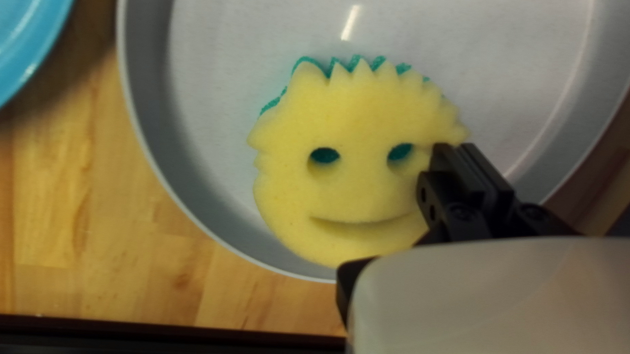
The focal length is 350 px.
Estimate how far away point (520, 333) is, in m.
0.060
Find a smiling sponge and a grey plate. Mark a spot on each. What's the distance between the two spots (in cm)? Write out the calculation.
Smiling sponge: at (355, 124), depth ≈ 14.4 cm
Grey plate: at (216, 85), depth ≈ 16.8 cm
Difference across the image ≈ 6.8 cm
Depth difference = 16.8 − 14.4 = 2.4 cm
Distance = √(difference across the image² + depth difference²) = √(6.8² + 2.4²) = 7.2 cm
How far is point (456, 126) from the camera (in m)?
0.151
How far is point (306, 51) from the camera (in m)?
0.168
